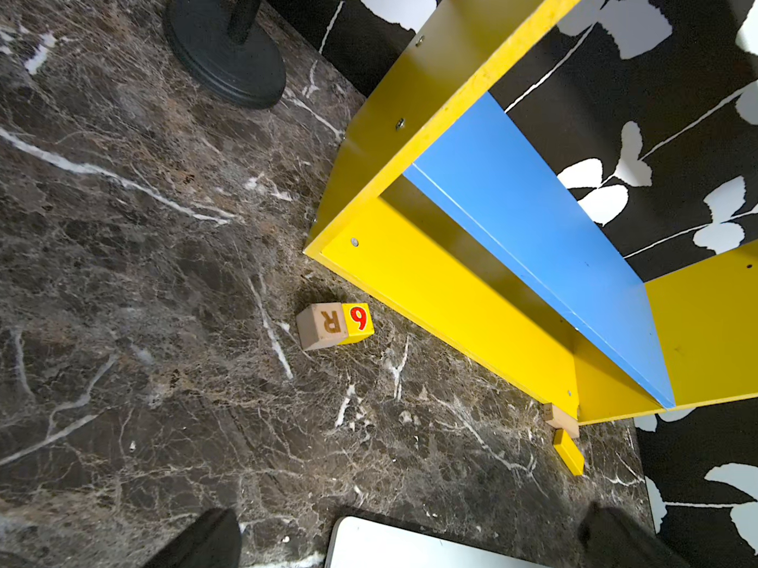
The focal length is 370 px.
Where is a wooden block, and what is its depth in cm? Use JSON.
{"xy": [320, 320], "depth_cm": 29.7}
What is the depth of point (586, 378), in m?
0.603
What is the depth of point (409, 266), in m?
0.425
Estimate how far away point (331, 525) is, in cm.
28.0
